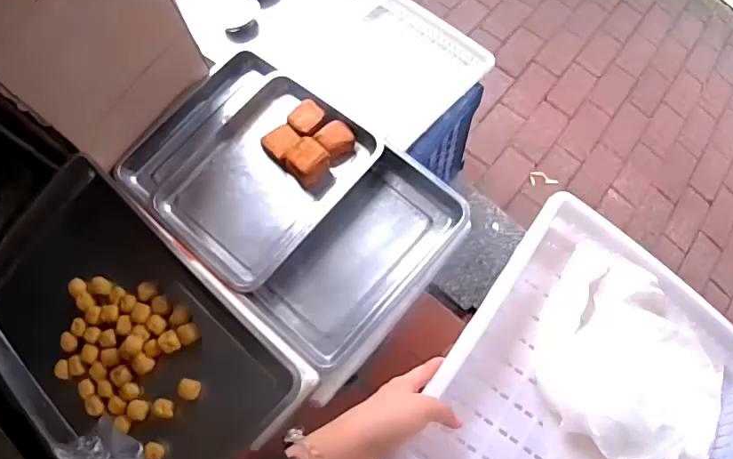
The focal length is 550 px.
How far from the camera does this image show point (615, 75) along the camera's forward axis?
1.845m

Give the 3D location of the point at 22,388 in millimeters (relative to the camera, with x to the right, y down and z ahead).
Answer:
(-624, 272, 816)

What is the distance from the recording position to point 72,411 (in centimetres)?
81.4

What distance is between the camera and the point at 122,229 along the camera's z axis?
2.962 feet

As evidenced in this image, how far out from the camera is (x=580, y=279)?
0.544 meters

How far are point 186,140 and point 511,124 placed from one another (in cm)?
109.2

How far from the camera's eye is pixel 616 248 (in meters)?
0.575

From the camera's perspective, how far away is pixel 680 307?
0.565 meters

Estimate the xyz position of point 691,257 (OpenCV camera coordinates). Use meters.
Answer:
(1.099, 0.061, 1.610)

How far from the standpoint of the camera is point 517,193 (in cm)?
168.7

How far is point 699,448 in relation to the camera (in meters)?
0.478

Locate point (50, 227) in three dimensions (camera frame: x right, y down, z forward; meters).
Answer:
(-0.588, -0.019, 0.901)

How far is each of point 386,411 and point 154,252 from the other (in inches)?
25.32

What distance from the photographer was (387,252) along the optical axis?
99.2 centimetres
